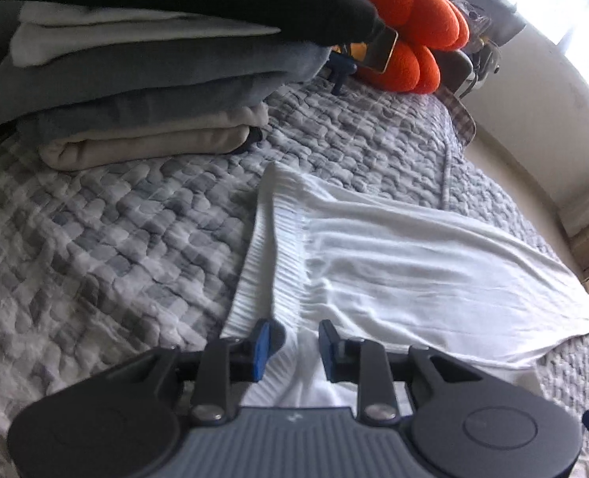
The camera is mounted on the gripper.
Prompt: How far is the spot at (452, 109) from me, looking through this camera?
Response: Approximately 627 mm.

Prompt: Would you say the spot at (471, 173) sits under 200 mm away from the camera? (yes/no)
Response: No.

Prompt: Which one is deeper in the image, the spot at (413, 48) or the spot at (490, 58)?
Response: That's the spot at (490, 58).

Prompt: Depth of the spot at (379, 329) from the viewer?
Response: Depth: 177 mm.

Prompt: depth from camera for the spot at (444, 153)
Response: It's roughly 375 mm from the lens.

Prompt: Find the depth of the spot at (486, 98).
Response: Approximately 1648 mm.

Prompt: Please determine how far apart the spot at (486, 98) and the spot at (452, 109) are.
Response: Estimated: 1602 mm.

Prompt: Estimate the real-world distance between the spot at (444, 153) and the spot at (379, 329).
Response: Straight line: 314 mm.

